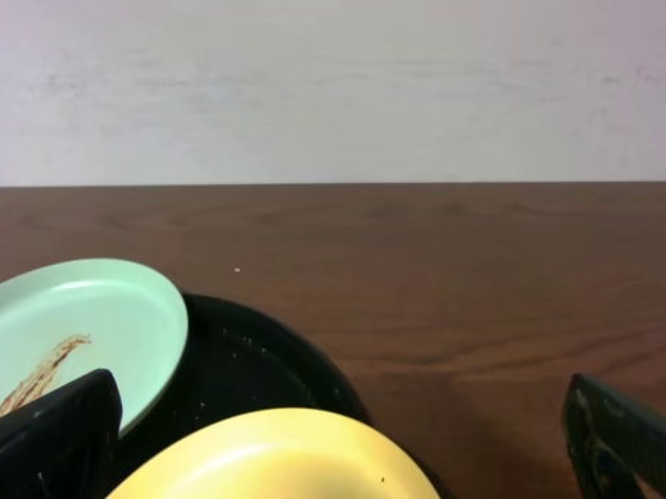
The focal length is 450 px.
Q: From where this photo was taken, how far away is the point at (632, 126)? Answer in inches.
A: 22.6 in
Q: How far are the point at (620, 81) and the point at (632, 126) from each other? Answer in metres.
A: 0.064 m
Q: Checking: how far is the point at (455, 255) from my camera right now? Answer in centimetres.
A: 45.3 cm
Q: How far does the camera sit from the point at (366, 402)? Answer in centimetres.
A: 30.0 cm
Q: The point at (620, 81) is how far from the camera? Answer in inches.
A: 21.6 in
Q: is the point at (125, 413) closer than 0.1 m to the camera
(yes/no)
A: No
